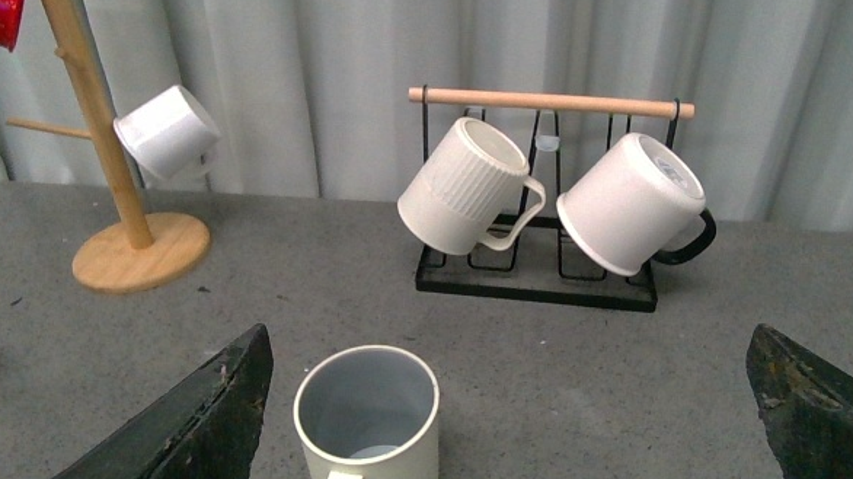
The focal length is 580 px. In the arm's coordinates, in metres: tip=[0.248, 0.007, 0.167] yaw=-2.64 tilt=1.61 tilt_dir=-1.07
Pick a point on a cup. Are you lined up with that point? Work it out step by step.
Cup: pixel (366, 443)
Spot straight below the gripper: below the picture
Error right in the picture ~ -0.074 m
Error up in the picture ~ 0.202 m
Picture right, in the arm's axes = (cos(yaw), sin(yaw)) = (cos(-2.64), sin(-2.64)) = (-0.877, -0.481)
Picture up, in the arm's axes = (-sin(yaw), cos(yaw)) = (0.481, -0.877)
Move = error right * picture right + error up * picture up = -0.074 * (-0.877, -0.481) + 0.202 * (0.481, -0.877) = (0.162, -0.142) m
New position = tip + move = (0.248, 0.007) + (0.162, -0.142) = (0.410, -0.135) m
Length of the move = sqrt(0.162**2 + (-0.142)**2) = 0.215 m
Lined up (within 0.02 m)? 0.215 >= 0.02, so no
